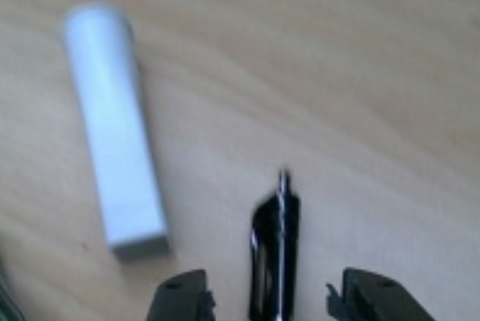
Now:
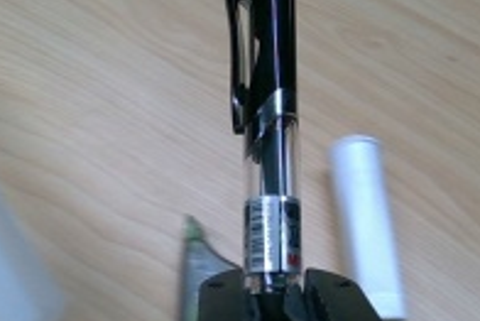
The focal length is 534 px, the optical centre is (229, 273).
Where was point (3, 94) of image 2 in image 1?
out of view
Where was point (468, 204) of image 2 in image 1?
[267, 71]
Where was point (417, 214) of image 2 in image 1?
[200, 98]
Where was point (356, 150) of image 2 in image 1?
[84, 28]
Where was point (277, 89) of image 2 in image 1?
moved
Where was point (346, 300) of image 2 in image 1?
on the gripper
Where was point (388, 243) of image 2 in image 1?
[134, 139]
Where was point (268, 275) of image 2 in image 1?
moved
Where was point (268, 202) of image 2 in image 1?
moved
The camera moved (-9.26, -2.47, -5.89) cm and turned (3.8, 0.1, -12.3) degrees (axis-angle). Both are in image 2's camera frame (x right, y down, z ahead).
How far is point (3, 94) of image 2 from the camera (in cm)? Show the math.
Match in image 1: out of view, so can't triangulate
Depth by eye ≈ 28.1 cm
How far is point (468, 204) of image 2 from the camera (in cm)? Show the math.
Match in image 1: (267, 71)
Lens distortion: small
Corrected for the turn = (267, 71) rotated by (-3.8, -0.1, 12.3) degrees = (303, 123)
Disparity in x = 303 − 468 = -165 px
Pixels from centre = 303 − 229 = 74 px
Depth = (focal length × move right − pixels from centre × move ahead) ÷ disparity = (534 × (-9.26) − 74 × (-5.89)) ÷ (-165) = (-4944.84 − (-435.86)) ÷ (-165) = -4508.98 ÷ (-165) = 27.3 cm
